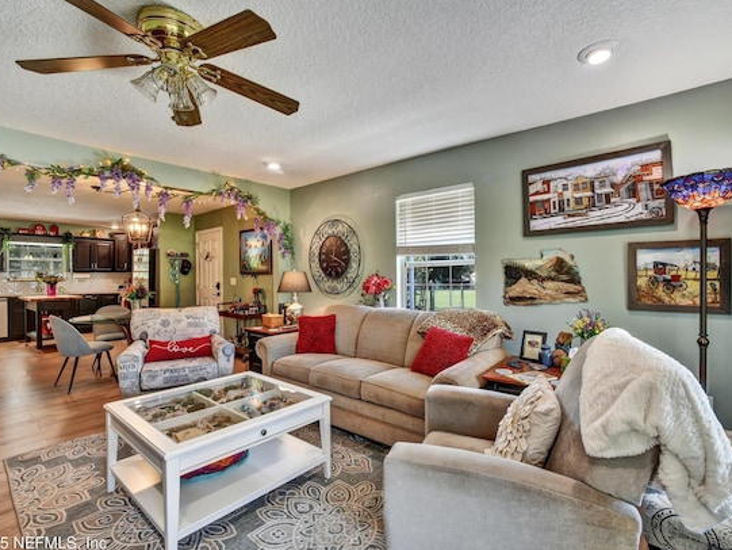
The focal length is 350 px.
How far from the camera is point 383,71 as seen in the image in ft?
7.05

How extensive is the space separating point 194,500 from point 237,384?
946 mm

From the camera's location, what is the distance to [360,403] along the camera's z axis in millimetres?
2624

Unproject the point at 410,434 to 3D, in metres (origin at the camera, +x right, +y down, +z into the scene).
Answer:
(0.31, 1.07, 2.30)

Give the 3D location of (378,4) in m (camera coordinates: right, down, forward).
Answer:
(0.06, -1.24, 1.61)

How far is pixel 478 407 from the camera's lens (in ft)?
5.75

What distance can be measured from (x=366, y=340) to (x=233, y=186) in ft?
8.56

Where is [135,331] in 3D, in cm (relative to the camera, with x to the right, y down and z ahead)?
(-231, 57, 371)

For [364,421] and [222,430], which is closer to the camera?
[222,430]

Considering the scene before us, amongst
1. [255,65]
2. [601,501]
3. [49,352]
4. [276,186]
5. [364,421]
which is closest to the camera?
[601,501]

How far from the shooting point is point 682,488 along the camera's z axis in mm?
860

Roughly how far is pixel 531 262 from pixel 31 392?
5409mm

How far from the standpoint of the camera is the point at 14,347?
670 cm

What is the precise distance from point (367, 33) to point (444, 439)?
2104 mm

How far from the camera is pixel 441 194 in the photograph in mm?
3585

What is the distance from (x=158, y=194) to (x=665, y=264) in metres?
4.89

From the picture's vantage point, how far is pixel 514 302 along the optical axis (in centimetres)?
301

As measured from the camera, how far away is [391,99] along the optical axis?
8.21 feet

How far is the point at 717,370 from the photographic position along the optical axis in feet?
6.97

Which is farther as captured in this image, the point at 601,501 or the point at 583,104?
the point at 583,104

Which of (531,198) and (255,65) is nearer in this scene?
(255,65)

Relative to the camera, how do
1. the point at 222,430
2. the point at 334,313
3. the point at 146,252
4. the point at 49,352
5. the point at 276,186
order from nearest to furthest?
1. the point at 222,430
2. the point at 334,313
3. the point at 276,186
4. the point at 49,352
5. the point at 146,252

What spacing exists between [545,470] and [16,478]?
3.09 m
